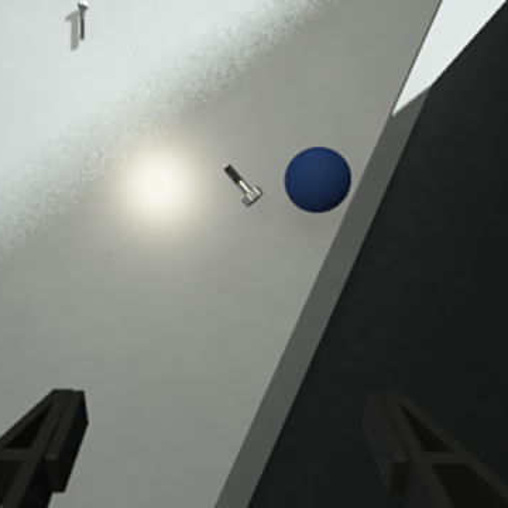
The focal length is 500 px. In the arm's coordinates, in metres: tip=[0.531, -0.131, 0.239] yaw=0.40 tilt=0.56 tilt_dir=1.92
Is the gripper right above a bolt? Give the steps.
Bolt: pixel (244, 186)
Spot straight below the gripper: (214, 357)
Gap right in the image ≈ 0.020 m
Gap up in the image ≈ 0.104 m
Image right, in the arm's axes = (cos(yaw), sin(yaw)) = (cos(0.40), sin(0.40)) = (0.921, 0.389)
Image up, in the arm's axes = (-sin(yaw), cos(yaw)) = (-0.389, 0.921)
Move = gap right × image right + gap up × image up = 0.020 × (0.921, 0.389) + 0.104 × (-0.389, 0.921) = (-0.022, 0.104) m
New position = tip + move = (0.531, -0.131) + (-0.022, 0.104) = (0.509, -0.027) m
Distance to move = √((-0.022)² + 0.104²) = 0.106 m
Lined up (within 0.02 m)? 0.106 ≥ 0.02, so no
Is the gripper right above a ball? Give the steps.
Ball: pixel (318, 179)
Spot straight below the gripper: (214, 357)
Gap right in the image ≈ 0.060 m
Gap up in the image ≈ 0.100 m
Image right, in the arm's axes = (cos(yaw), sin(yaw)) = (cos(0.40), sin(0.40)) = (0.921, 0.389)
Image up, in the arm's axes = (-sin(yaw), cos(yaw)) = (-0.389, 0.921)
Move = gap right × image right + gap up × image up = 0.060 × (0.921, 0.389) + 0.100 × (-0.389, 0.921) = (0.016, 0.115) m
New position = tip + move = (0.531, -0.131) + (0.016, 0.115) = (0.547, -0.016) m
Distance to move = √(0.016² + 0.115²) = 0.116 m
Lined up (within 0.02 m)? 0.116 ≥ 0.02, so no
